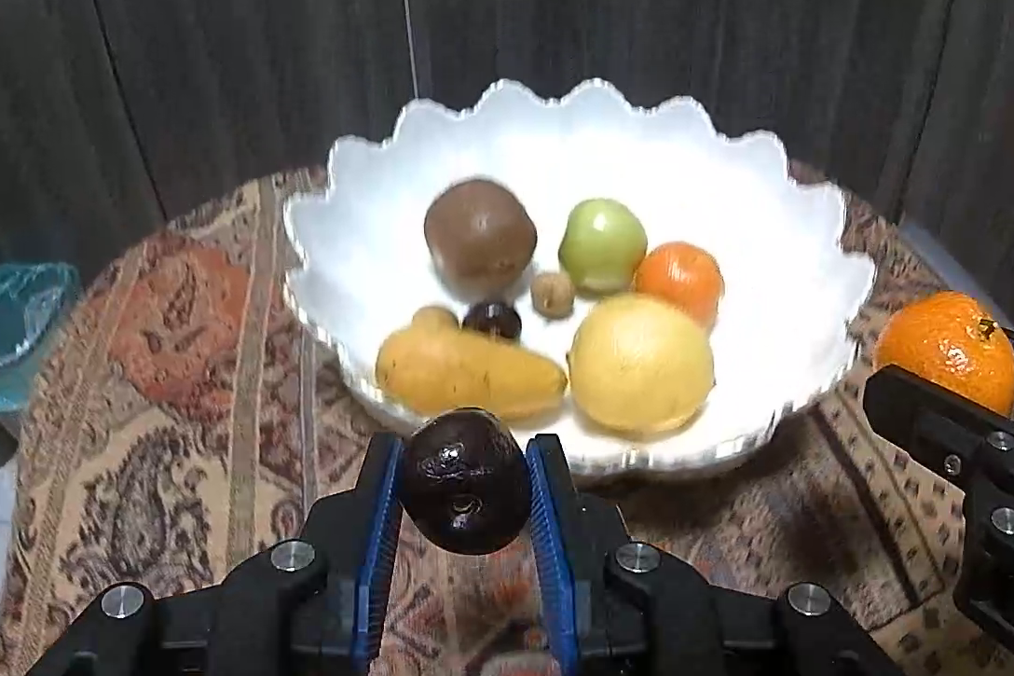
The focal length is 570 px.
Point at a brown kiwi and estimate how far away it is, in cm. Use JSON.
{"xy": [478, 228], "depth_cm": 27.9}
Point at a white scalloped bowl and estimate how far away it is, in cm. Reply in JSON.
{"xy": [701, 186], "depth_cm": 32.7}
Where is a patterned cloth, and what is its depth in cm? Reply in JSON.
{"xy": [188, 426], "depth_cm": 25.2}
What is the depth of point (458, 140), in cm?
35.6
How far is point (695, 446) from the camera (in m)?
0.215
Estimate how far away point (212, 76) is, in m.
0.649
